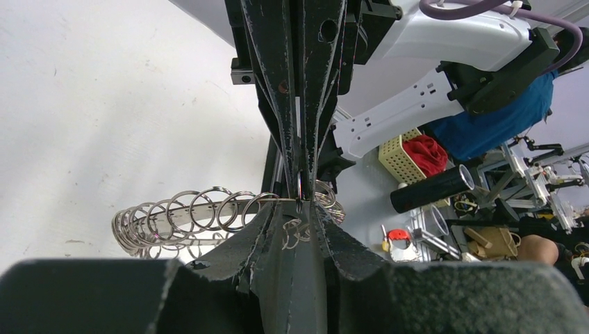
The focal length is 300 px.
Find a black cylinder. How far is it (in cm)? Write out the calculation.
Pixel: (449, 184)
Opposite edges: (391, 202), (470, 176)
Size in the image = sqrt((470 - 391)^2 + (202 - 176)^2) = 83 px
Real size ≈ 21.5 cm
Depth = focal length * real size / size in the image = 300 * 21.5 / 83 = 77.7 cm
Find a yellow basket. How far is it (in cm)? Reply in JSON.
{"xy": [395, 160], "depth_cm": 88.7}
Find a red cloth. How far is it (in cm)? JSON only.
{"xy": [426, 152], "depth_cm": 98.9}
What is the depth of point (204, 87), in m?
0.57
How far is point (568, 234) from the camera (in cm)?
306.5
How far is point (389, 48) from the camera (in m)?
0.30
